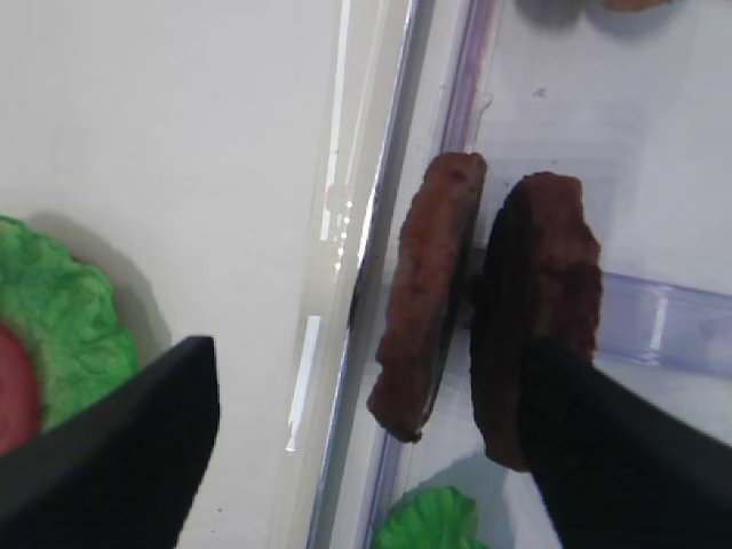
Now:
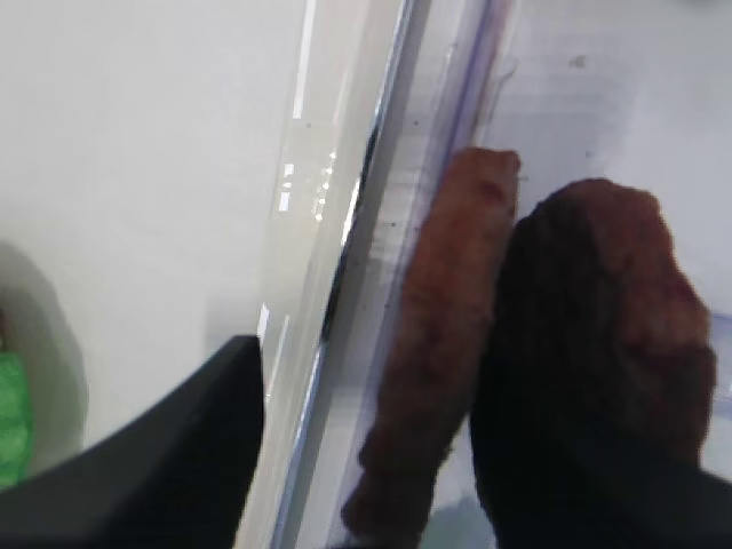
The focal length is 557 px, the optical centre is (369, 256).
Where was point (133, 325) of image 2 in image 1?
[209, 308]
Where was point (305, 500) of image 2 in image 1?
[344, 450]
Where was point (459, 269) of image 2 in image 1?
[433, 223]
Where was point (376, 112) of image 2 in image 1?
[387, 139]
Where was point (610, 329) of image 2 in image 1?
[534, 257]
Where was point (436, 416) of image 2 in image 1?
[422, 318]
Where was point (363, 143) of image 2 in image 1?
[378, 162]
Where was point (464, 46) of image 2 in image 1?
[451, 87]
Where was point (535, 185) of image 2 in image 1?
hidden
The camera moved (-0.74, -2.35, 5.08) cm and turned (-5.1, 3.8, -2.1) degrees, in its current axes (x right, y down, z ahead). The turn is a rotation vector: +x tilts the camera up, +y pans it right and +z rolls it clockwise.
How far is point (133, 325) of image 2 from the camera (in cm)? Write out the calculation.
Match in image 1: (209, 308)
Lens distortion: small
Without the rotation = (209, 308) rotated by (5.1, -3.8, 2.1) degrees = (168, 252)
Disparity in y = 252 - 325 = -73 px
Pixels from centre = 252 - 256 = -4 px
Depth = (focal length * move down - pixels from centre * move ahead) / disparity = (557 * (-2.35) - (-4) * 5.08) / (-73) = (-1308.95 - (-20.32)) / (-73) = -1288.63 / (-73) = 17.7 cm
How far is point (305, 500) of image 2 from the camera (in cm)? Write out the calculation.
Match in image 1: (344, 450)
Lens distortion: small
Without the rotation = (344, 450) rotated by (5.1, -3.8, 2.1) degrees = (302, 395)
Disparity in y = 395 - 500 = -105 px
Pixels from centre = 395 - 256 = 139 px
Depth = (focal length * move down - pixels from centre * move ahead) / disparity = (557 * (-2.35) - 139 * 5.08) / (-105) = (-1308.95 - 706.12) / (-105) = -2015.07 / (-105) = 19.2 cm
